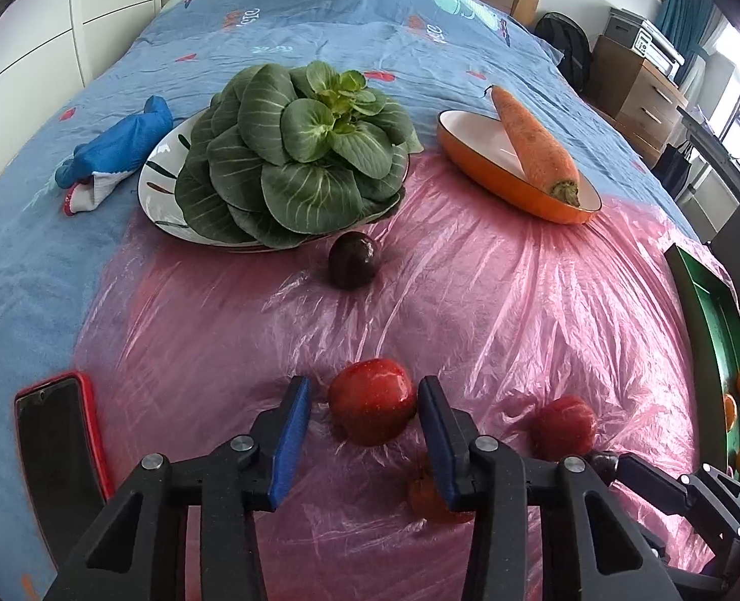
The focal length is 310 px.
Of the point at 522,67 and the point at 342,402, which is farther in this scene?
the point at 522,67

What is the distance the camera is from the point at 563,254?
0.191m

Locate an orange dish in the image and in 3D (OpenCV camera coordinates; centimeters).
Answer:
(472,166), at (7.7, -10.0, 20.8)

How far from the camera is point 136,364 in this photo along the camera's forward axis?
0.116 meters

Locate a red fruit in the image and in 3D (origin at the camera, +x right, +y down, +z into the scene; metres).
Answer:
[372, 401], at (0.001, 0.035, 0.105)

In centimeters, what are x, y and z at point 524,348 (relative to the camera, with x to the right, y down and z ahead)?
(7.8, 2.4, 14.2)

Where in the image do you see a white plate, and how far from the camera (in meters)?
(159,186), 0.164 meters

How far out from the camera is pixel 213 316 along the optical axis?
13.4 centimetres

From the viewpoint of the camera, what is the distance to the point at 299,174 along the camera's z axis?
0.424 feet

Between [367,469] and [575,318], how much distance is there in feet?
0.480

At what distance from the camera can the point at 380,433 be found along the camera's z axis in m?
0.107

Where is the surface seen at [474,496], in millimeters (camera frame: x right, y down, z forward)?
(25, 47, 60)

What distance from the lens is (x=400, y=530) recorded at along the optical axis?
9.8cm

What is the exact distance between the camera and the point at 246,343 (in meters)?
0.130

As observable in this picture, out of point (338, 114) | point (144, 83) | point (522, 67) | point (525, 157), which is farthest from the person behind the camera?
point (522, 67)

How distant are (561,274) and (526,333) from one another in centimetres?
6.4

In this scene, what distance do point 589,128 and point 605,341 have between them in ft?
1.819

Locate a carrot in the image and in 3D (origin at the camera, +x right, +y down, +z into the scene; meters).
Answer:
[537,149], at (0.149, -0.134, 0.222)

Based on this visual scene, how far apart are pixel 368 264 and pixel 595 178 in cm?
35.3

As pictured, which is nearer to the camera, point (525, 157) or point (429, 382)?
point (429, 382)

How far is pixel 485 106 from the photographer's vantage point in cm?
33.5
